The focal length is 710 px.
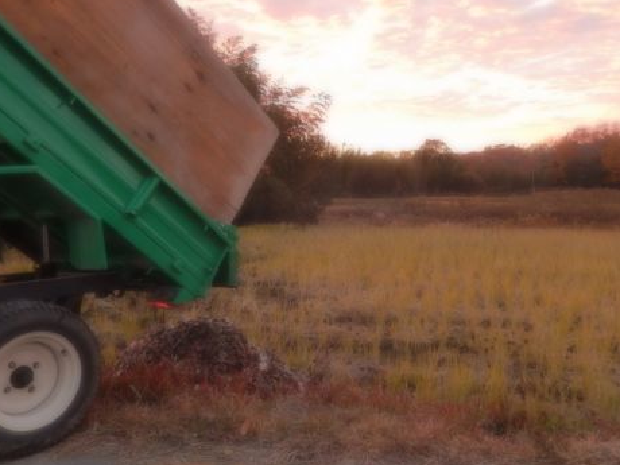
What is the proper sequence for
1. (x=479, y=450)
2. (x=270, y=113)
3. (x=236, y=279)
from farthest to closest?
(x=270, y=113) > (x=236, y=279) > (x=479, y=450)

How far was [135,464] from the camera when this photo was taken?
408cm

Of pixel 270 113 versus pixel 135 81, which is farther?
pixel 270 113

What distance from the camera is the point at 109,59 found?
4.42 metres

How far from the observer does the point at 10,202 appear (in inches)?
191

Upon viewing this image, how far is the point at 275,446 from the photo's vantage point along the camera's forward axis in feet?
13.9

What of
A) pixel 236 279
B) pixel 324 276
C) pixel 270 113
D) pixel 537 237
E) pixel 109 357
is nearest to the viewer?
pixel 236 279

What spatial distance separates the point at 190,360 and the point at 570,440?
2.98m

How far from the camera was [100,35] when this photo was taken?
436 cm

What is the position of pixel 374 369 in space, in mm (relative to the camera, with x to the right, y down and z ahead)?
(575, 1230, 6360)

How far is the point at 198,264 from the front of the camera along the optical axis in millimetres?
4712

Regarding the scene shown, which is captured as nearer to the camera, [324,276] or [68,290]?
[68,290]

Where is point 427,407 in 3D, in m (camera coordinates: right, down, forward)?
(0.80, 1.18, 4.79)

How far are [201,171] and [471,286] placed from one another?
245 inches

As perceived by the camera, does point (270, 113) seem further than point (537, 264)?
Yes

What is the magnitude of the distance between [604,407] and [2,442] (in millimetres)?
3957

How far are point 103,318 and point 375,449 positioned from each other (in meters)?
5.08

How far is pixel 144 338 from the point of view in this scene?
6184mm

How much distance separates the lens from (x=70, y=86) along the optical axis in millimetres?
4016

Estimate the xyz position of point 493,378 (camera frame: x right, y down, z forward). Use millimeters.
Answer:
(1448, 1145, 5540)

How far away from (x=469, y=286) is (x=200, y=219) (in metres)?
6.30

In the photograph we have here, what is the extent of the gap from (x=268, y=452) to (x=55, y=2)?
292 centimetres

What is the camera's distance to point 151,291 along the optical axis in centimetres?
491
